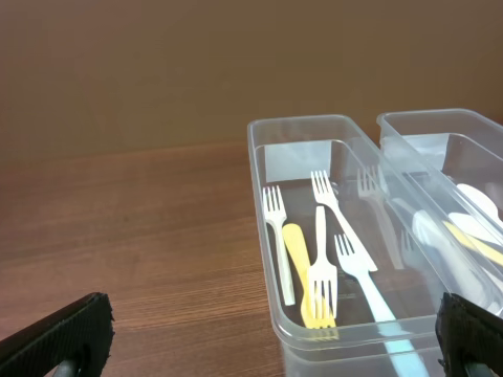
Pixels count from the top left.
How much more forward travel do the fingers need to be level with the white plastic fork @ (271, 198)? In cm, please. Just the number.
32.1
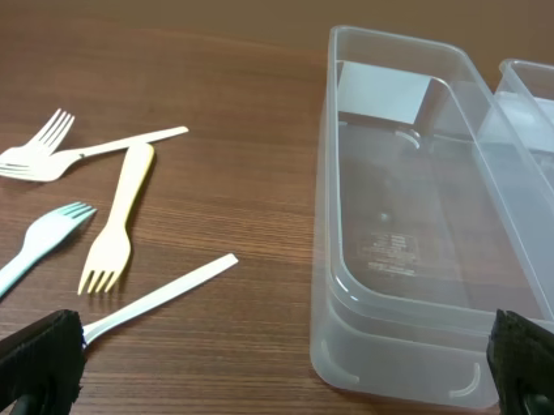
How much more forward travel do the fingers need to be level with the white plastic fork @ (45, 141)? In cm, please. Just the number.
26.4
